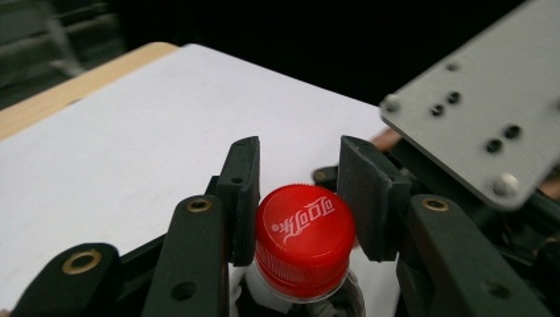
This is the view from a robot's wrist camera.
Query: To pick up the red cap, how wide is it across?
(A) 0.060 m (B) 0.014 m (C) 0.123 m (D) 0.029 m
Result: (D) 0.029 m
